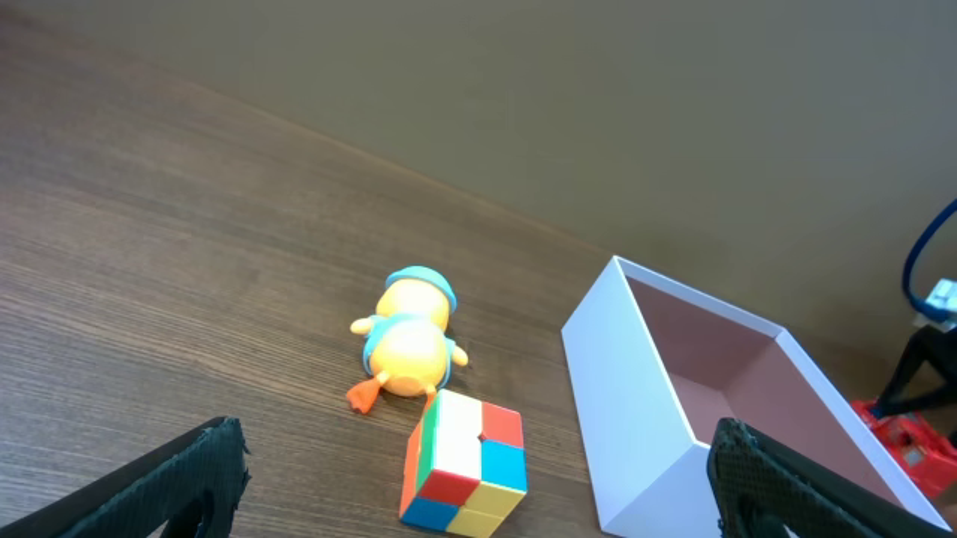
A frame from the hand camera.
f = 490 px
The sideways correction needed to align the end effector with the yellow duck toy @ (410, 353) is 1.6 in to the left.
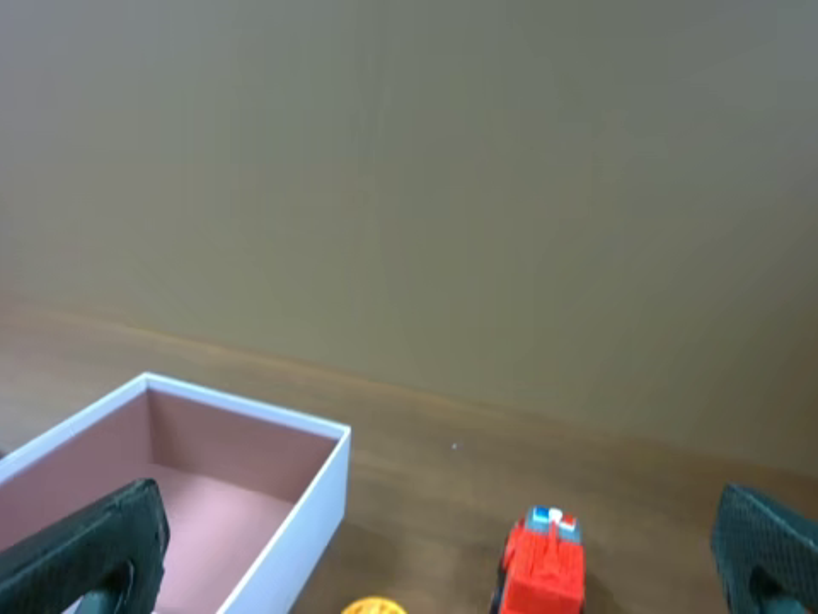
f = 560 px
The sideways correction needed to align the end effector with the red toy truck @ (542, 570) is 2.4 in to the right.
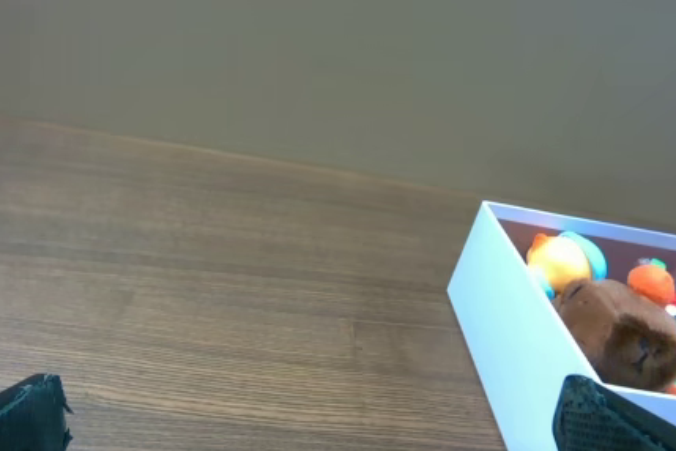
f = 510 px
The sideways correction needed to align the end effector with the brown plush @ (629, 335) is 6.6 in to the right.
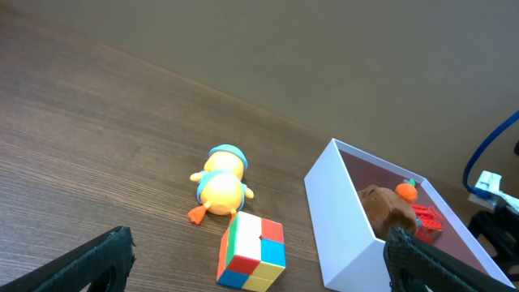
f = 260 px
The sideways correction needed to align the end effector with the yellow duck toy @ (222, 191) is 1.6 in to the left.
